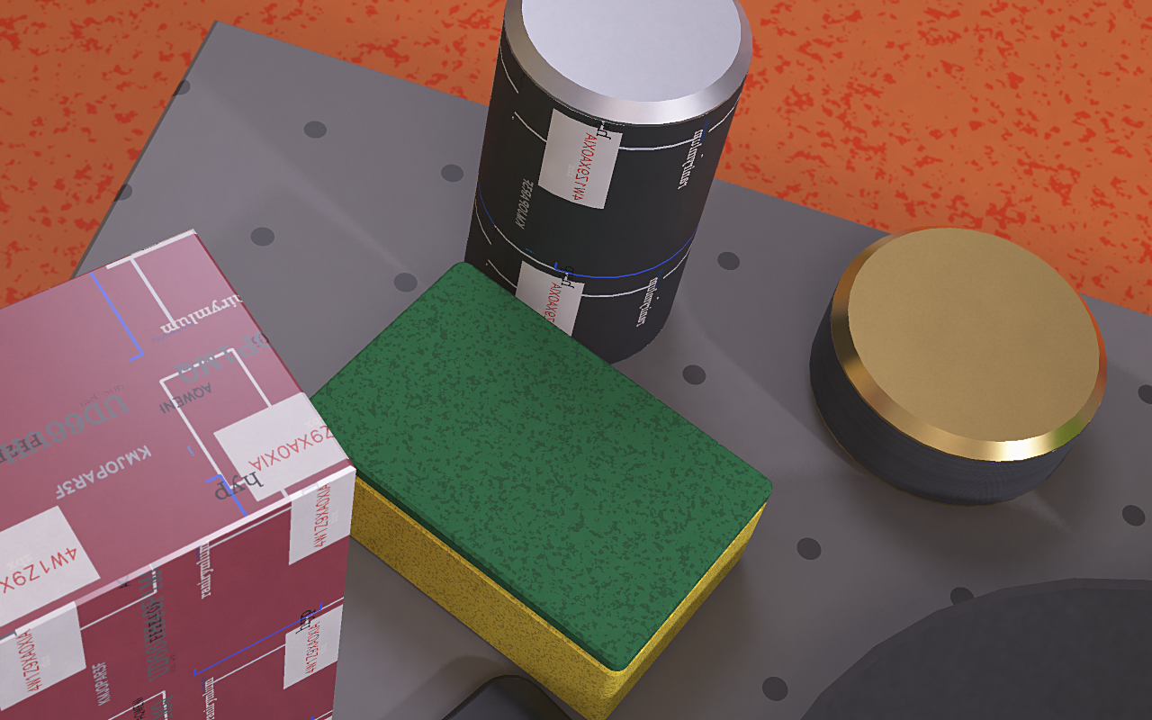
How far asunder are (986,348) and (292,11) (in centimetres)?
99.6

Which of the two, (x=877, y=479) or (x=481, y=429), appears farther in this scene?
(x=877, y=479)

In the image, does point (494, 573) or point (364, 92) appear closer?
point (494, 573)

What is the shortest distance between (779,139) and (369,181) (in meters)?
0.89

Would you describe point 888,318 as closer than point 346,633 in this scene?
No

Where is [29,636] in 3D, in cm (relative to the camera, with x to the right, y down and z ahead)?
(-9.9, 5.0, 34.3)

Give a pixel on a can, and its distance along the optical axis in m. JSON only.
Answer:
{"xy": [957, 365], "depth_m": 0.557}

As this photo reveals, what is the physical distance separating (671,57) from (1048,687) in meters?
0.20

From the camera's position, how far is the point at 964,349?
1.840 feet

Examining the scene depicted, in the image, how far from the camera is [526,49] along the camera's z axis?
19.13 inches

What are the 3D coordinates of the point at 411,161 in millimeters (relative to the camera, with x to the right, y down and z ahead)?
(-53, -64, 615)

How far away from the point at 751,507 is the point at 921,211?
96.4cm

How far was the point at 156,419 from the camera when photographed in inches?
14.47

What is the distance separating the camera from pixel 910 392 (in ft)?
1.80

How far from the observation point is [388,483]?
502 mm

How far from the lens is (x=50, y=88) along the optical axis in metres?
1.39

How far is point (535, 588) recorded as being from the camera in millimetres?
491

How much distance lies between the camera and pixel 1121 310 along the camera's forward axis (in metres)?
0.62
